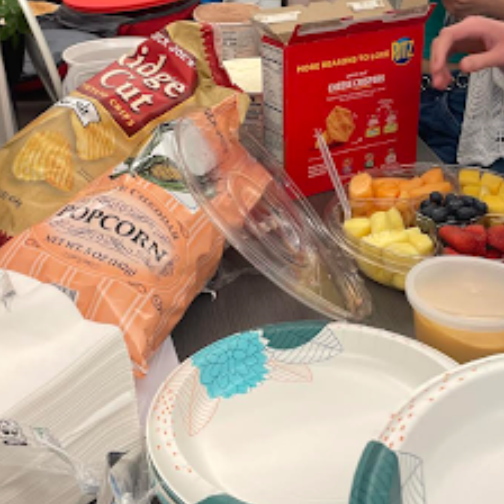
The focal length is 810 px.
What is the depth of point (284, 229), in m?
0.93
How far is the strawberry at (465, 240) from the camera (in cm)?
98.9
